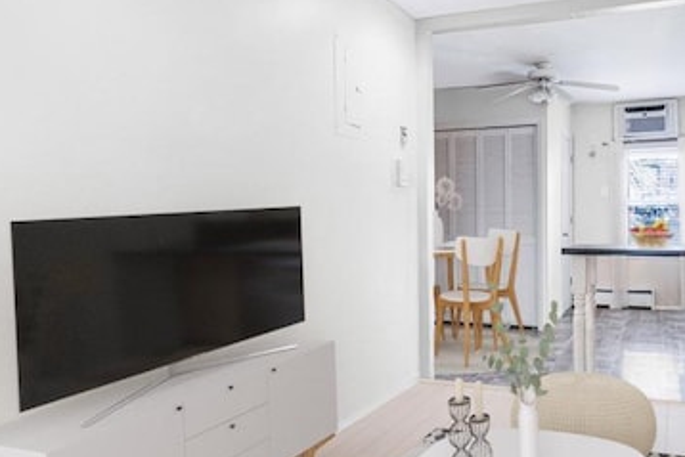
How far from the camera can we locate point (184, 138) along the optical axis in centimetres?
271

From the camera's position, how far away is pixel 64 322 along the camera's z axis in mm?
1985

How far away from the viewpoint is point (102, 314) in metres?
2.11

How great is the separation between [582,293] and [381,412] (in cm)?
137

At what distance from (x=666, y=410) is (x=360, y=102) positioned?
2558 mm

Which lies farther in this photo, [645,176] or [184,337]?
[645,176]

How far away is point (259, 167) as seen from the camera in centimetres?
314

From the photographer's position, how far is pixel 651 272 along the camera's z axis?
811cm

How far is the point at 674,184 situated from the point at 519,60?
3.40 m

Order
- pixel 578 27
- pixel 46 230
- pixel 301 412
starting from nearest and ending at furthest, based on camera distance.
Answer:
pixel 46 230
pixel 301 412
pixel 578 27

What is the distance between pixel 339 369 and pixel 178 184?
1.57 m

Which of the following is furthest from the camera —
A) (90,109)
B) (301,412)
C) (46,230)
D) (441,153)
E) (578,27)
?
(441,153)

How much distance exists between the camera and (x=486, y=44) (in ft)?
18.1

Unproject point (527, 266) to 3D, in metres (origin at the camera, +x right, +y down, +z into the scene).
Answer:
(1.94, 0.40, 7.21)

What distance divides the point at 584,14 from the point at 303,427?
3126 millimetres

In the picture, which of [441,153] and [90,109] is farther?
[441,153]

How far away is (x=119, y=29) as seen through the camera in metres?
2.40

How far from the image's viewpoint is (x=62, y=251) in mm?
1979

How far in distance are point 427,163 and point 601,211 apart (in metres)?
4.39

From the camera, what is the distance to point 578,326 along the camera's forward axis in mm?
3923

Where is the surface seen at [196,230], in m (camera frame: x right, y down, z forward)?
(-0.51, 0.01, 2.49)

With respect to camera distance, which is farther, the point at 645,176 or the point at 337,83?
the point at 645,176

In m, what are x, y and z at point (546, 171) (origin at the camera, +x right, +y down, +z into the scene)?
(2.10, -0.59, 7.03)
